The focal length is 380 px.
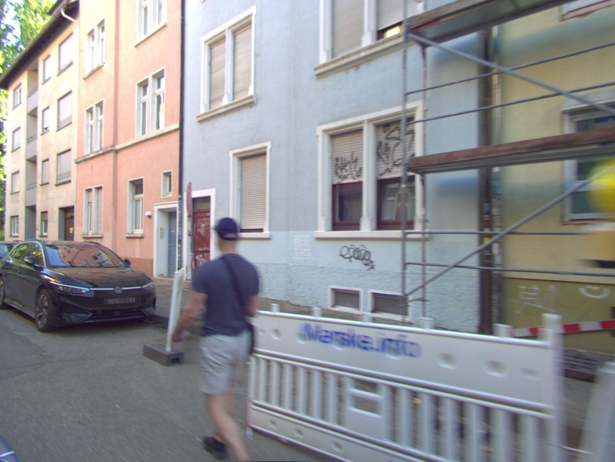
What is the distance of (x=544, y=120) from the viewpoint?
557cm

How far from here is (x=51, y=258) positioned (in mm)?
6705

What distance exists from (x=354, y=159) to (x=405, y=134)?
1070mm

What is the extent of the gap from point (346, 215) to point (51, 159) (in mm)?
18276

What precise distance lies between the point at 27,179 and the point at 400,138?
24272mm

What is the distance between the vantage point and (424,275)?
6459 mm

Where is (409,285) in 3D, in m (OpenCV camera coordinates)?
(1.70, 0.89, 6.61)

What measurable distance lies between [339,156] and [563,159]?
365 cm

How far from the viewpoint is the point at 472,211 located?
6011 millimetres

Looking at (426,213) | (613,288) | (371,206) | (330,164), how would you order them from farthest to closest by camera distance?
(330,164) > (371,206) > (426,213) > (613,288)

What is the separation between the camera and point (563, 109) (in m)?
5.49

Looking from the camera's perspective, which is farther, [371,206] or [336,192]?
[336,192]

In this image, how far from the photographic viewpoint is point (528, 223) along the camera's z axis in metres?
5.72

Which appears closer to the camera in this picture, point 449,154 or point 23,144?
point 449,154

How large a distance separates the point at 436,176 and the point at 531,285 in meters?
2.06

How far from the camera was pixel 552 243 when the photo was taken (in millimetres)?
5525

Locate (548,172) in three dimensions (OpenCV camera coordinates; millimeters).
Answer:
(3318, -789, 5565)

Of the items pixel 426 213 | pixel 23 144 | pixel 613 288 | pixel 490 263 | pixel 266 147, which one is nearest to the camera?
pixel 613 288

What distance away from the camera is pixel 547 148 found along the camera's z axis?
4.96m

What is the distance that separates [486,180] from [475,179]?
0.20 meters

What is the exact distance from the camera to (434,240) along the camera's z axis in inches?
251

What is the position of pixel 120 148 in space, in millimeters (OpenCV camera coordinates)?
(-6968, -3000, 13848)

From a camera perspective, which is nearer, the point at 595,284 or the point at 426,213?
the point at 595,284
